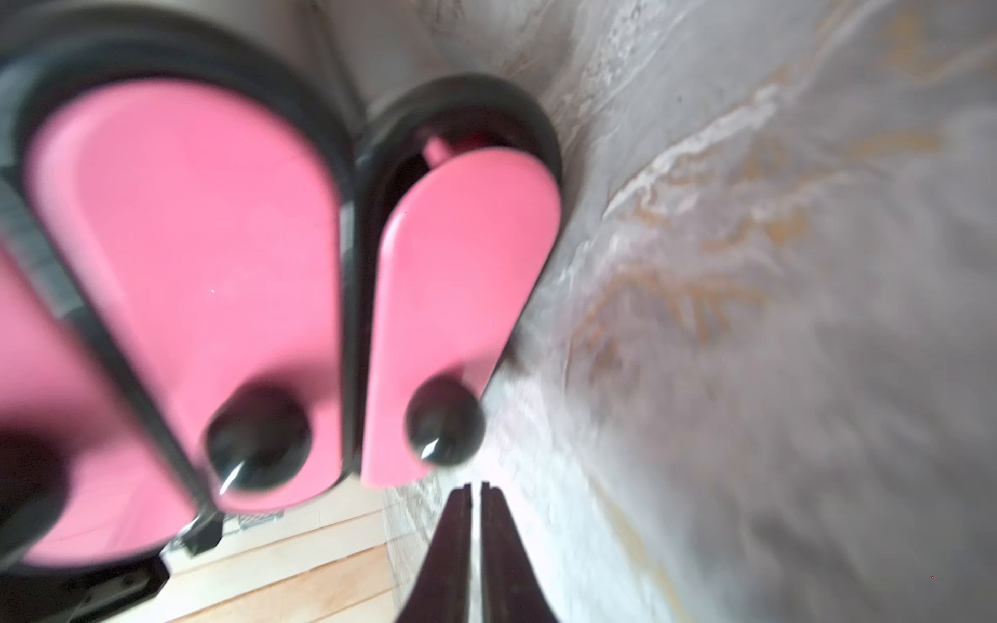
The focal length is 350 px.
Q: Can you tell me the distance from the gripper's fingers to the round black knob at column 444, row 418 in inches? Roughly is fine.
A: ~1 in
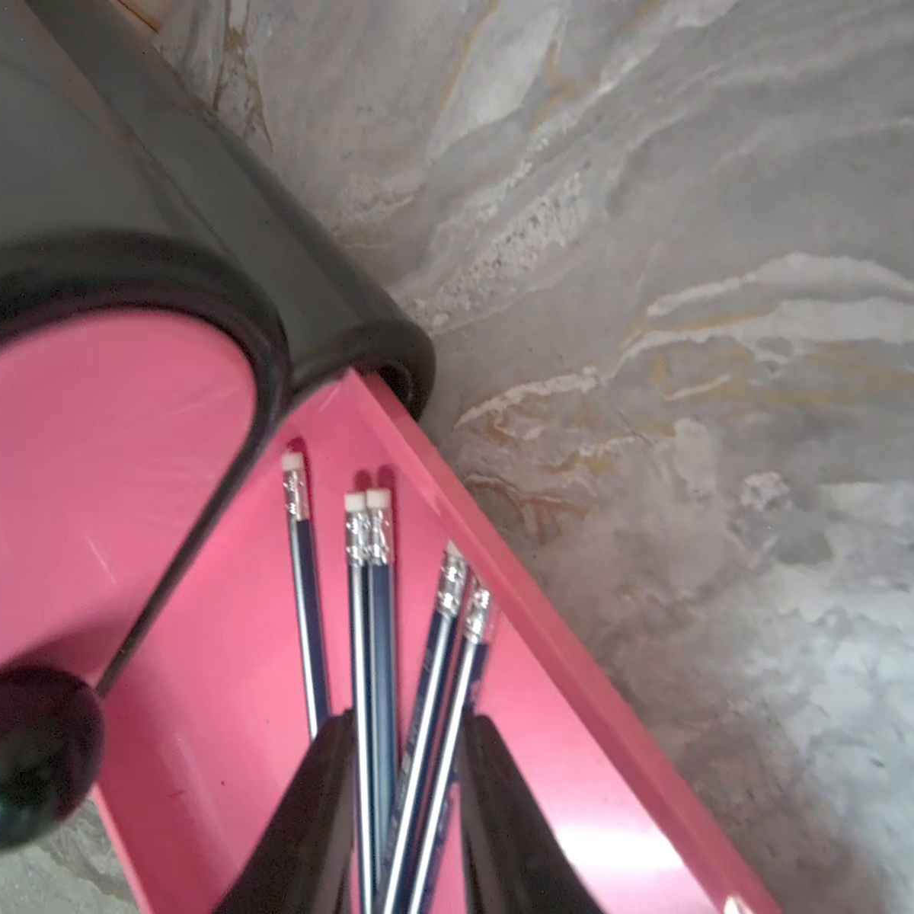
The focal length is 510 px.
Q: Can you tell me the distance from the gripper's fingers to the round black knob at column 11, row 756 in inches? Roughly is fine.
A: ~3 in
